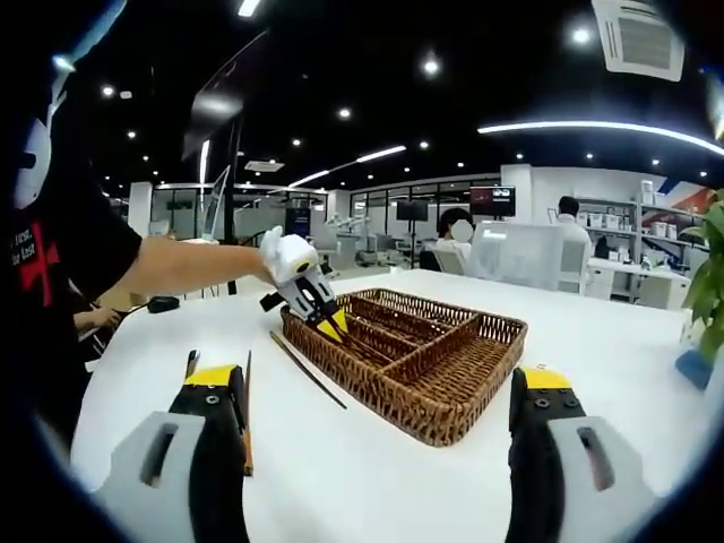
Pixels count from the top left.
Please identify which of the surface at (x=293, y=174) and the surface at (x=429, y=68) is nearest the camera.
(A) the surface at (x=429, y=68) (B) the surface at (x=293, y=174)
A
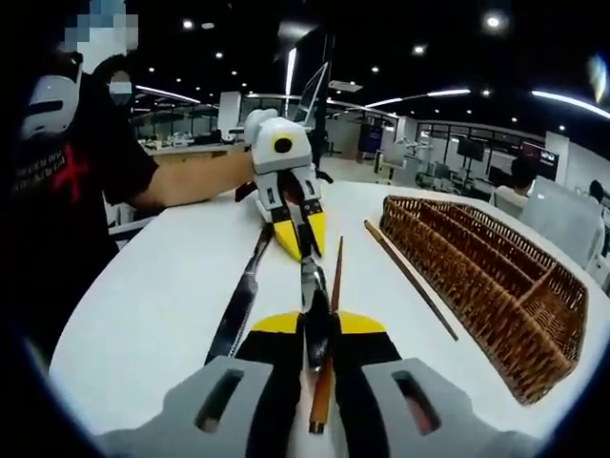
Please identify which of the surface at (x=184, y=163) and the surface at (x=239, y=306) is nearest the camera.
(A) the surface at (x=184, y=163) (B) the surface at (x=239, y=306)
B
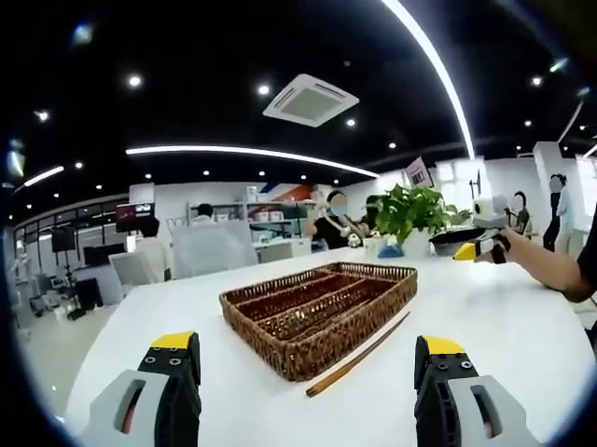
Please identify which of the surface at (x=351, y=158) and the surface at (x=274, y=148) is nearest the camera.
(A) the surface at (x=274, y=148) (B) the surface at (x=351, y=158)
A
